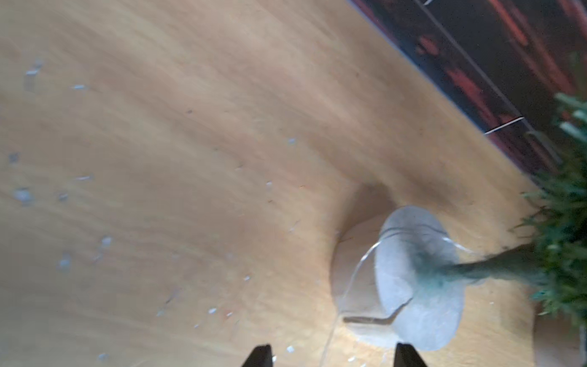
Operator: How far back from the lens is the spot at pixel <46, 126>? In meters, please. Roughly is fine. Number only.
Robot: 0.16
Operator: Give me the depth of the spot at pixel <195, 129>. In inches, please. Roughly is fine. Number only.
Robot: 8
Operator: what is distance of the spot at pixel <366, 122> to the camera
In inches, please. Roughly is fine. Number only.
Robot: 11
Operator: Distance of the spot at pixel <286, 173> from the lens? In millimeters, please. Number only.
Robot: 222
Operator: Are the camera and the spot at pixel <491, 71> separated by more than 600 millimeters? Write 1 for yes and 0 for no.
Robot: 0
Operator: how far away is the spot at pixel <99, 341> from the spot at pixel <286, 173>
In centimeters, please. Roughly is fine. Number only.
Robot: 14
